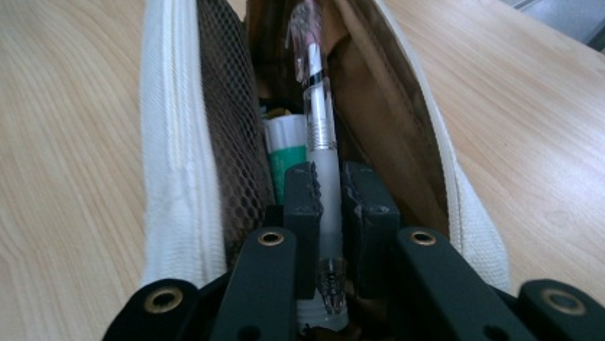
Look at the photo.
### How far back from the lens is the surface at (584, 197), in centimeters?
20.1

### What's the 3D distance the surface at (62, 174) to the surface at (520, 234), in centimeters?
28.3

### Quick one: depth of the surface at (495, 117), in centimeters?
23.6

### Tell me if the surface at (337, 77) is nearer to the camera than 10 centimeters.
No.

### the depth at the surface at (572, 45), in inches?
11.3

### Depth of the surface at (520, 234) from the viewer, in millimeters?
185

